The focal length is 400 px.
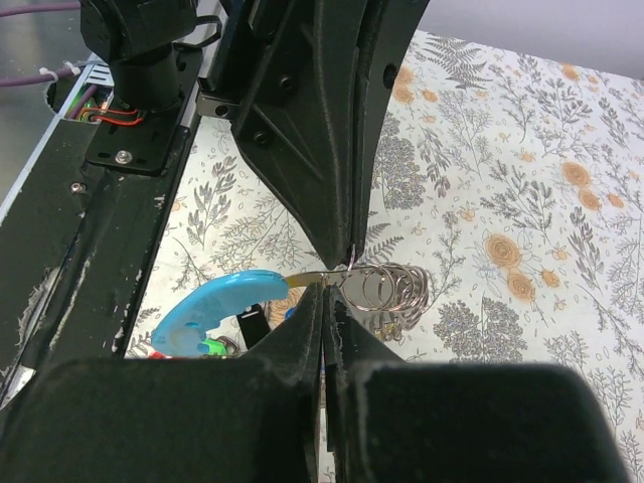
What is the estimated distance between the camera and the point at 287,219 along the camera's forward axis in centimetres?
37.9

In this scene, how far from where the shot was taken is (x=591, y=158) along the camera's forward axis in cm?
51.1

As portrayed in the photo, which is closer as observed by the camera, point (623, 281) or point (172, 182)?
point (172, 182)

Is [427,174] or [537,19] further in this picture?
[537,19]

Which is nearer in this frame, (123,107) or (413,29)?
(413,29)

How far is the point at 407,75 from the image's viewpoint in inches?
20.74

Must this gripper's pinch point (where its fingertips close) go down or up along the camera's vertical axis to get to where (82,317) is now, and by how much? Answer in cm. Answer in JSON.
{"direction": "down", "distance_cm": 3.7}

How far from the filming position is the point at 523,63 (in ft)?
1.955

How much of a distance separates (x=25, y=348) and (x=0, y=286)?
57 mm

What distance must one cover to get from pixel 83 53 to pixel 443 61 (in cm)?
46.0

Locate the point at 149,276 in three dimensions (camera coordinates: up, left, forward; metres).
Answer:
(-0.025, 0.148, 0.329)

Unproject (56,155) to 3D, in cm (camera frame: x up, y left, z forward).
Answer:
(8.5, 25.1, 36.4)

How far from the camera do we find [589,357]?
36.3 centimetres

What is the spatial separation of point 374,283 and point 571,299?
0.313m

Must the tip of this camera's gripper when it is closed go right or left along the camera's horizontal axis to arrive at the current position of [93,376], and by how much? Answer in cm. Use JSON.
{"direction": "left", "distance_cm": 1.9}

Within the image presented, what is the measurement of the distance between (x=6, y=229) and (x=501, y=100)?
1.909 ft

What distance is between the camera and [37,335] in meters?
0.287

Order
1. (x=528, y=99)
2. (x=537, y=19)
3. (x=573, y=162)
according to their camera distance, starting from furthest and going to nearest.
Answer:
(x=537, y=19), (x=528, y=99), (x=573, y=162)

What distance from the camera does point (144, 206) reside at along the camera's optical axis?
357 millimetres

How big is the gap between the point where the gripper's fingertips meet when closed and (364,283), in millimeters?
32

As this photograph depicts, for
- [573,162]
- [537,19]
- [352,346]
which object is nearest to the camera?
[352,346]

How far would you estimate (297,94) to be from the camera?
168mm

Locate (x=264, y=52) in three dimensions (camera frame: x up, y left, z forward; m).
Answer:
(0.079, 0.025, 0.161)

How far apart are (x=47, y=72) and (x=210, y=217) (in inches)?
9.56

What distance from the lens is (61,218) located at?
0.335 metres

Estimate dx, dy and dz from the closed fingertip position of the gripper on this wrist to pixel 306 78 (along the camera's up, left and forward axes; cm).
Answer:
(8.8, 0.7, 1.3)

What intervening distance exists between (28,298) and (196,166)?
0.592ft
